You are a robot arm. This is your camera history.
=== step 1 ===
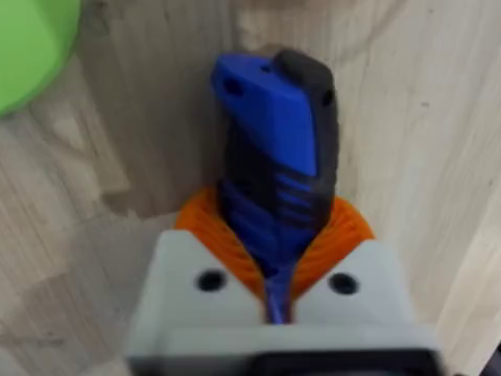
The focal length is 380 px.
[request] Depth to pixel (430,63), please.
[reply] approximately 7.1 inches
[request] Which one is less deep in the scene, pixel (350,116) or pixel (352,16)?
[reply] pixel (352,16)
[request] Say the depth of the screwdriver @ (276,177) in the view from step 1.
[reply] approximately 6.0 inches
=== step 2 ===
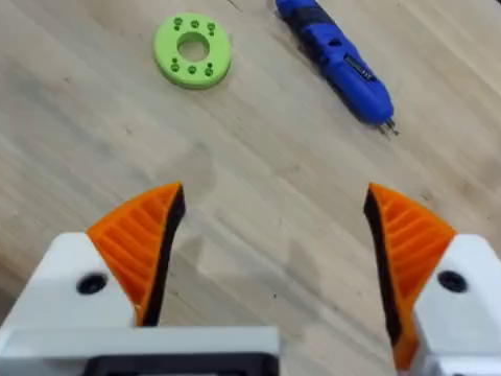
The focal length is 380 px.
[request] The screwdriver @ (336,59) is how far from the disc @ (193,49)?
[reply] approximately 6.8 inches
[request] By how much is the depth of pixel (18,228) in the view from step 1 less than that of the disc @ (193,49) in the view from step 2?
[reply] 11.5 inches
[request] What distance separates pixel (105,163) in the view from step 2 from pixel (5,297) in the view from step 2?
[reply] approximately 6.4 inches
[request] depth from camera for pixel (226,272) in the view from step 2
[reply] approximately 17.1 inches
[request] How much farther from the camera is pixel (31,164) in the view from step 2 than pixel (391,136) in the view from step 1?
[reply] 8.2 inches
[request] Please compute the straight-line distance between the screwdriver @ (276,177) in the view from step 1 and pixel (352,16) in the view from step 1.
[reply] approximately 2.9 inches
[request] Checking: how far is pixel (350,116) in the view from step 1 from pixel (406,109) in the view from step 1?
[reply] approximately 1.3 inches
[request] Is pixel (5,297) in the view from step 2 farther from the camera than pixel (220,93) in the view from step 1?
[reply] yep
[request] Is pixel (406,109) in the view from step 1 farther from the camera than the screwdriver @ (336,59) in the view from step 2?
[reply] nope
